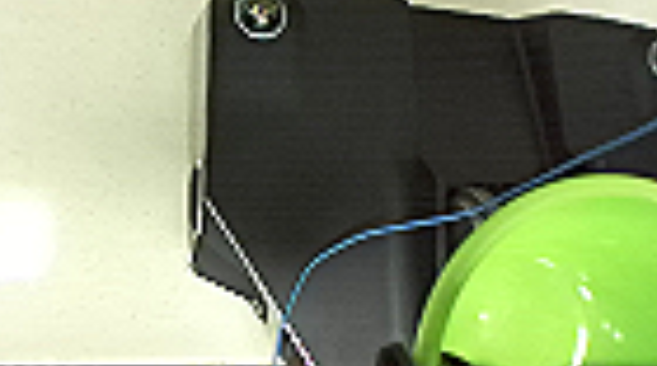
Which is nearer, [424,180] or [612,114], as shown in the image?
[424,180]

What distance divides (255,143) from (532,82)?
14.79 inches

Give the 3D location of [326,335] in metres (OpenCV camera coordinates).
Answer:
(-0.002, 0.140, 0.391)

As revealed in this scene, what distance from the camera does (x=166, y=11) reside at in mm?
711

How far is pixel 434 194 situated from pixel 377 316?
0.127m

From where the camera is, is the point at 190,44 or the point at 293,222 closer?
the point at 293,222

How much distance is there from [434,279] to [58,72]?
65.0 cm

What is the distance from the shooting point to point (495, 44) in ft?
1.846

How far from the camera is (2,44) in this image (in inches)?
26.29

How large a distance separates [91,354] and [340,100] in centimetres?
55.5

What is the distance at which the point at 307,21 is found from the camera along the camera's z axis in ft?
1.490

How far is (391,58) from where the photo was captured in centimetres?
46.3

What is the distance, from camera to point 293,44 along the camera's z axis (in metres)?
0.446

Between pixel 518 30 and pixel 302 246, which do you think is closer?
pixel 302 246

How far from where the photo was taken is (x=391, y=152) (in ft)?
1.437

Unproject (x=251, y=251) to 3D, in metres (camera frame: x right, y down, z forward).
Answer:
(-0.071, 0.063, 0.394)

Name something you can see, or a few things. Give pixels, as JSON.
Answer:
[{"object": "thin blue cable", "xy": [415, 227]}, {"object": "lime-green bowl", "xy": [584, 279]}]

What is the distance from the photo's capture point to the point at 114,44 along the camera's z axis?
0.694m
